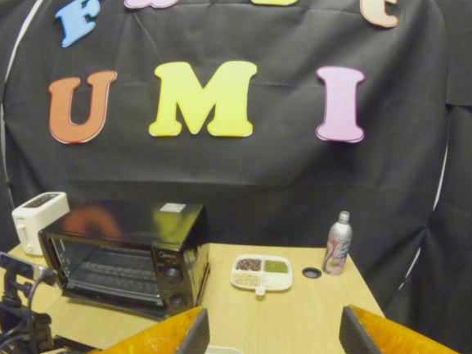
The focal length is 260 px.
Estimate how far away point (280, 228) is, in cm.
84.6
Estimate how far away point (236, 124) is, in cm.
74.3
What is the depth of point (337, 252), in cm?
64.1
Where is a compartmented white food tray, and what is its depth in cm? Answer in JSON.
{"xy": [255, 279], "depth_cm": 61.6}
